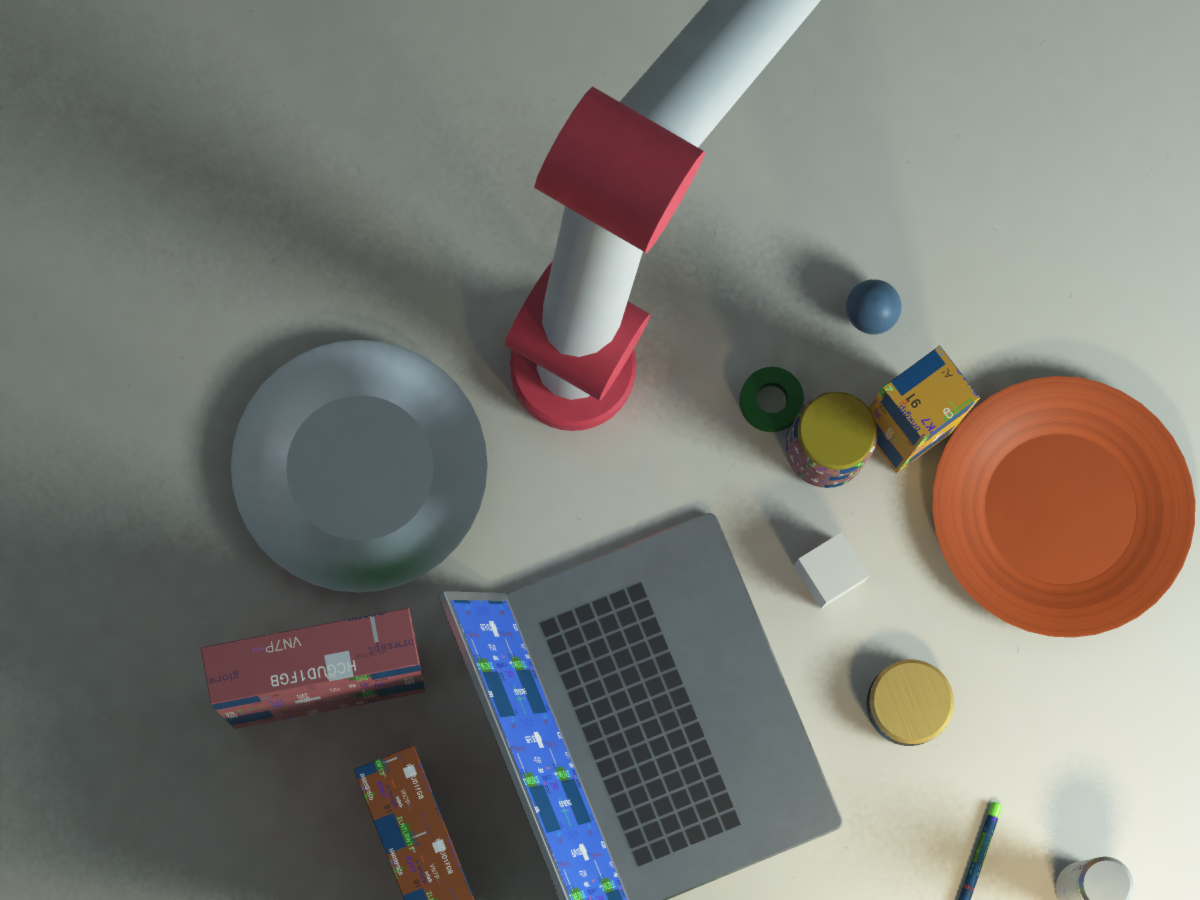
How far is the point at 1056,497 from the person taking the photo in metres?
3.22

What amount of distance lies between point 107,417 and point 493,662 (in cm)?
49.8

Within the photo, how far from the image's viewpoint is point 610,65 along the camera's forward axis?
10.768 ft

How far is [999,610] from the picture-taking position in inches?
125.03

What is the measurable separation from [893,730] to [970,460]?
0.956ft

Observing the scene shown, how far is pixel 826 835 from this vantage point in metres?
3.15

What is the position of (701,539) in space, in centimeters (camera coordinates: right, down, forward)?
(10.3, 9.1, 318.8)

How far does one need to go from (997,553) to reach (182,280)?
2.886ft

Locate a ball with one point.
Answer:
(873, 306)

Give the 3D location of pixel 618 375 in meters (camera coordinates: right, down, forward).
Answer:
(0.019, -0.076, 3.191)

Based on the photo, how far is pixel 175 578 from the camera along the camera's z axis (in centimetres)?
317.6

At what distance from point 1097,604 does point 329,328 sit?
83.2 cm

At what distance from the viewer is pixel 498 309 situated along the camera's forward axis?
323.4 centimetres

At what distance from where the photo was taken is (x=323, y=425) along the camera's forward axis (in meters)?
3.20

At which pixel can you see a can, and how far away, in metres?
(910, 702), 3.144 metres

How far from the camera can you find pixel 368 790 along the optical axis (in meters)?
2.95
